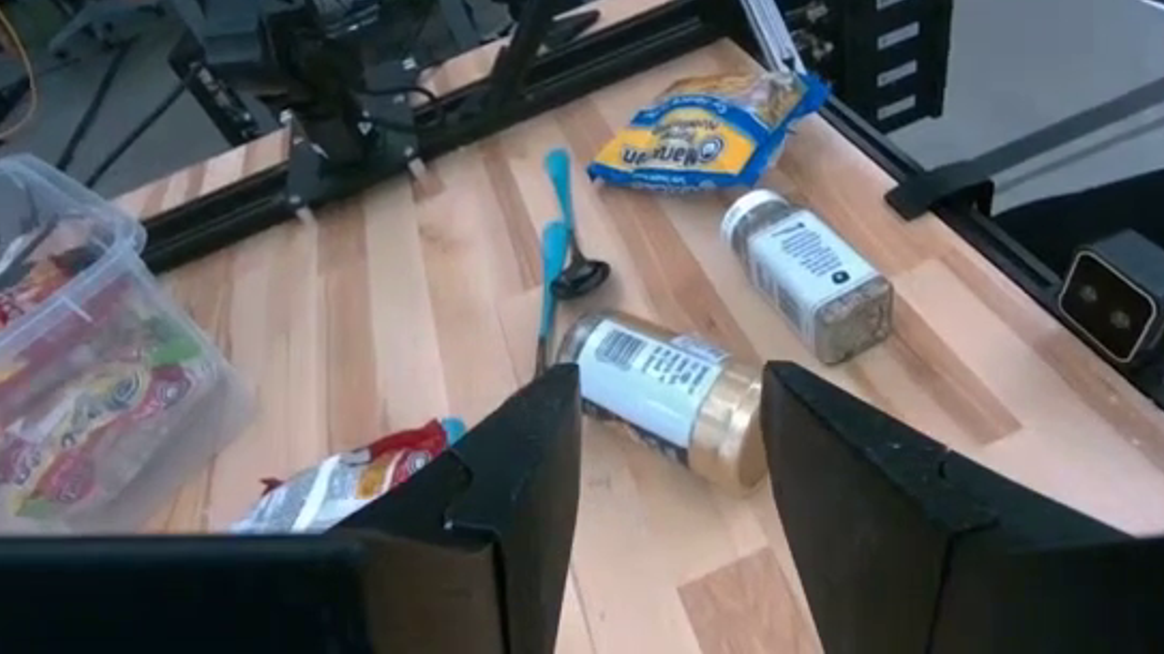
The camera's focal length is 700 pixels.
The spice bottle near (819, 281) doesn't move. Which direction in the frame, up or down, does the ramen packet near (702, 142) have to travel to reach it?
down
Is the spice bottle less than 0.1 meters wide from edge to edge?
yes
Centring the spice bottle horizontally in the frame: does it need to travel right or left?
left
